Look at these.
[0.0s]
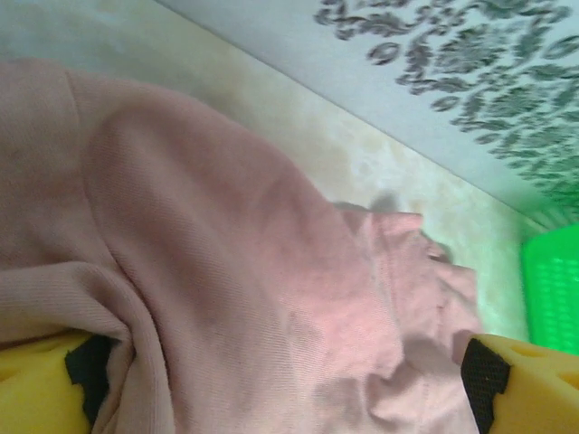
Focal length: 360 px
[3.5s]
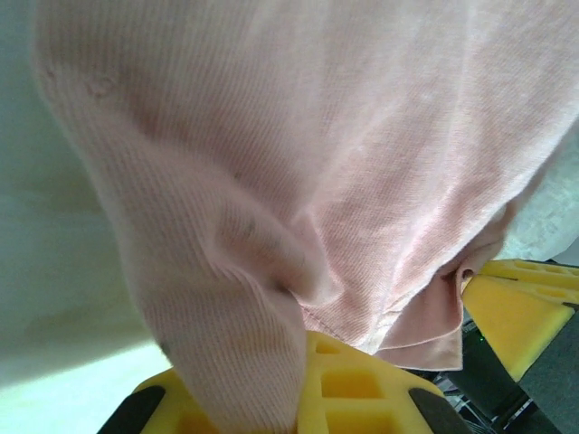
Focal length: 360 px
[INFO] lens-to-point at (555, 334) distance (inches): 5.1
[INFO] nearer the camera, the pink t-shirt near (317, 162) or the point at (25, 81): point at (25, 81)
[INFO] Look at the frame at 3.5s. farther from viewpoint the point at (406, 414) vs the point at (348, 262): point at (348, 262)
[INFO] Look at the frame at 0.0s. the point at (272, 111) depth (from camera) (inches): 6.6
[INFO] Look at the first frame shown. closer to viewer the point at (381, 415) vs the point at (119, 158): point at (119, 158)
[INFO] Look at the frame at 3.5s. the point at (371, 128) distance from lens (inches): 3.2
